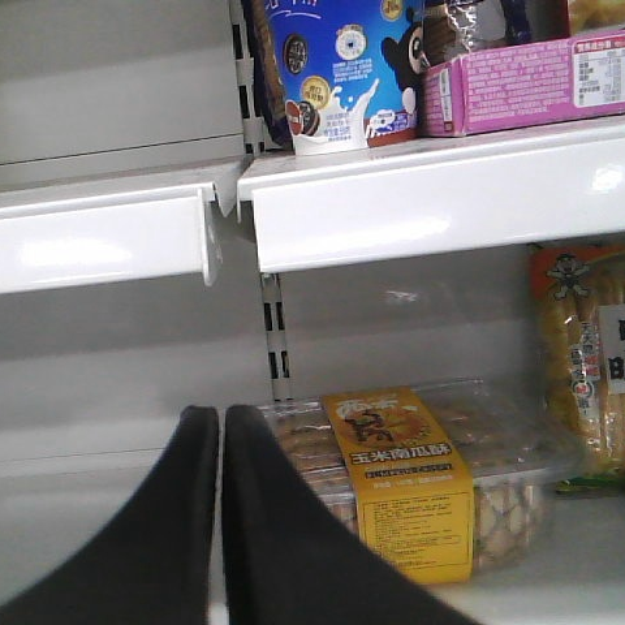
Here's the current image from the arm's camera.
Q: right or left: to end up in the horizontal centre of the frame, which way does the pink box at pixel (537, 86) move?
A: left
Q: Is the yellow label at pixel (405, 481) narrow enough to fit between gripper fingers opened all the way to 2 inches?
A: no
Q: Keeping the yellow label at pixel (405, 481) where it is, which way must the pink box at pixel (537, 86) be moved to reach it, right or left?
A: left
Q: To put the blue cup-shaped snack pack at pixel (347, 64) where the pink box at pixel (537, 86) is, should it go right or left in the photo?
A: right
Q: To reach the yellow label at pixel (405, 481), which vertical direction in the picture must the pink box at pixel (537, 86) travel?
A: down
